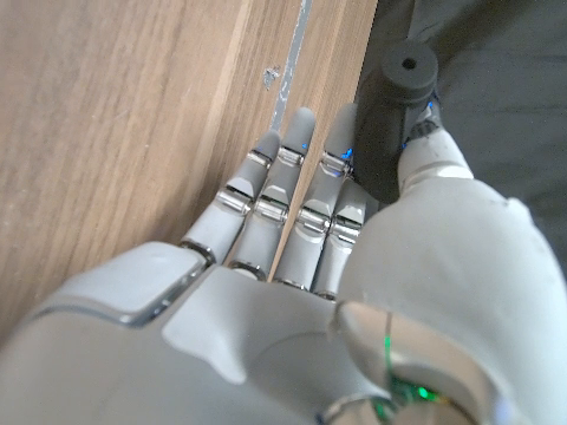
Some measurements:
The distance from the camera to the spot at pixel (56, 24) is 11 cm.
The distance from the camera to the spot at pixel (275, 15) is 22 cm.
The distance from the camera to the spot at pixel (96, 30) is 12 cm.
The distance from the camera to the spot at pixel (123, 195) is 14 cm.
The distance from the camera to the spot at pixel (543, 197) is 39 cm.
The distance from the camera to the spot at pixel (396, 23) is 50 cm.
